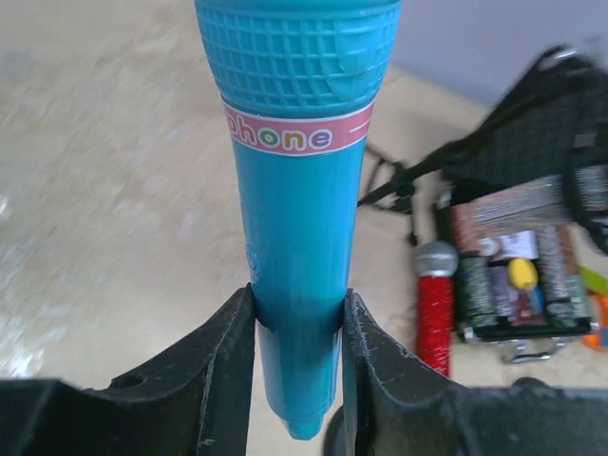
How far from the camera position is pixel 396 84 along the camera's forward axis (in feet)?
2.092

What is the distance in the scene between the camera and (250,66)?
0.250 feet

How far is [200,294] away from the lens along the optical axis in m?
0.399

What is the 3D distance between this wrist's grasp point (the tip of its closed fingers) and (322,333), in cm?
1.9

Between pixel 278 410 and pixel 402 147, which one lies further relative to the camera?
pixel 402 147

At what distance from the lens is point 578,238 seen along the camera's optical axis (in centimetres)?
75.3

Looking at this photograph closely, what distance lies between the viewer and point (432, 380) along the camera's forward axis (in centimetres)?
7.2

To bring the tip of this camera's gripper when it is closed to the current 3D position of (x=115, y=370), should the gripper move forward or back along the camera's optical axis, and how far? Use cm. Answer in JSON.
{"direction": "forward", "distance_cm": 19.9}

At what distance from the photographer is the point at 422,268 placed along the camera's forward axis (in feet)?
1.677

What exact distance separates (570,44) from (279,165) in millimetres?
757

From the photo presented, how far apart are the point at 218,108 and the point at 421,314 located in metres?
0.340

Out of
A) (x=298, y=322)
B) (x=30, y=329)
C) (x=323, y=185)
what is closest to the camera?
(x=323, y=185)

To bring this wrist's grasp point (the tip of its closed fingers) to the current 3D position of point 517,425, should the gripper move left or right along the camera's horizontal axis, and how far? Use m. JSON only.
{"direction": "right", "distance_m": 0.019}

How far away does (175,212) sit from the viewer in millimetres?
413

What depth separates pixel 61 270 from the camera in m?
0.352

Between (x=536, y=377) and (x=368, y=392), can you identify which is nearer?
(x=368, y=392)

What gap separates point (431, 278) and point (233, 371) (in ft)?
1.425

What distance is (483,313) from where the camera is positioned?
51.1cm

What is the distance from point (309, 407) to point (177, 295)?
0.259m

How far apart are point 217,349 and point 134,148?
37.0 cm

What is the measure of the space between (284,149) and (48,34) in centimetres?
44.0

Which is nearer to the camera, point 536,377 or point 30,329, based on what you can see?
point 30,329

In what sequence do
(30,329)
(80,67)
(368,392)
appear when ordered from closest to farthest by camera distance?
(368,392)
(30,329)
(80,67)

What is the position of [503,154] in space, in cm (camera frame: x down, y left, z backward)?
(-10.3, -27.8, -55.7)

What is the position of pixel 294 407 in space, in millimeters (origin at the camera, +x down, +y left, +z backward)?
(71, 3, -160)

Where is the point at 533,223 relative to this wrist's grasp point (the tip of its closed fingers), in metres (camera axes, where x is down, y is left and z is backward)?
(-0.029, -0.184, -0.168)

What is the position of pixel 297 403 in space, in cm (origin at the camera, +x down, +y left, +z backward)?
(6.8, 0.2, -15.8)
